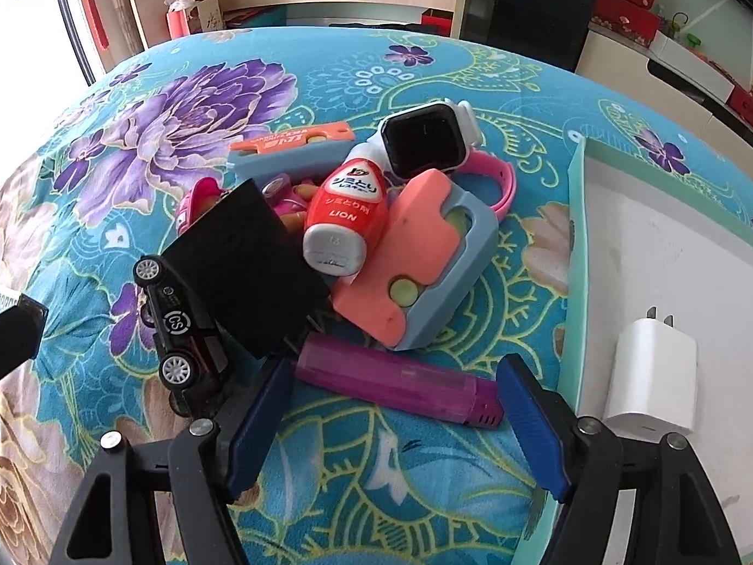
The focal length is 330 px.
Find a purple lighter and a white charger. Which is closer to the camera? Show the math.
Purple lighter: at (394, 381), depth: about 11.2 cm
White charger: at (652, 396), depth: about 8.9 cm
Depths: 8.9 < 11.2
Closer to the camera: white charger
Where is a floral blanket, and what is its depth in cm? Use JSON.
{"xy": [367, 504], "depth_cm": 9.5}
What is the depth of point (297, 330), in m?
0.12
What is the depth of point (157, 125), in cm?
20.5
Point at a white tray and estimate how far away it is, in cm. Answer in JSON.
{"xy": [652, 243], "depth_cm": 15.9}
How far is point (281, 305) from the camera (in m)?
0.11
